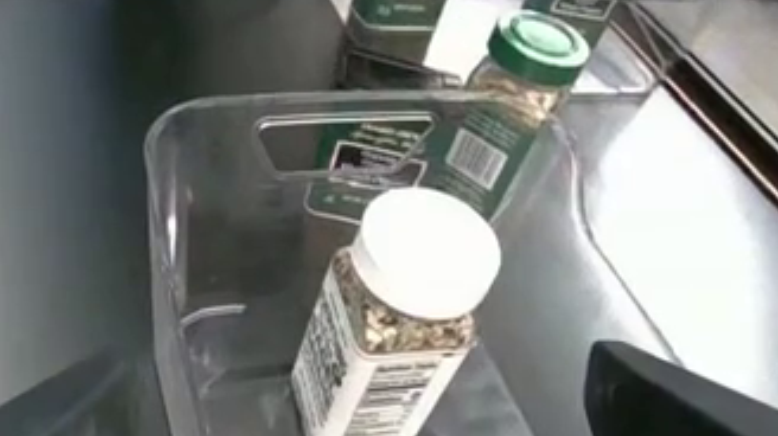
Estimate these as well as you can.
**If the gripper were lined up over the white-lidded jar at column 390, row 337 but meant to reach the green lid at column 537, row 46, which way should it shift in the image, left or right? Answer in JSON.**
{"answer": "right"}

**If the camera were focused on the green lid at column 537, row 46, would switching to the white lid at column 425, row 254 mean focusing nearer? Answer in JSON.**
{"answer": "yes"}

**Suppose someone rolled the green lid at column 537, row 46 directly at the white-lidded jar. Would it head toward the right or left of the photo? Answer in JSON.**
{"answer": "left"}

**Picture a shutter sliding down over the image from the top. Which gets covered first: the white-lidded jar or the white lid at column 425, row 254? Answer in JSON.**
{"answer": "the white lid"}

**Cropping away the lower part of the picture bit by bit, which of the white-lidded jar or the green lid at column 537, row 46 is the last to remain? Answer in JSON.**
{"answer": "the green lid"}

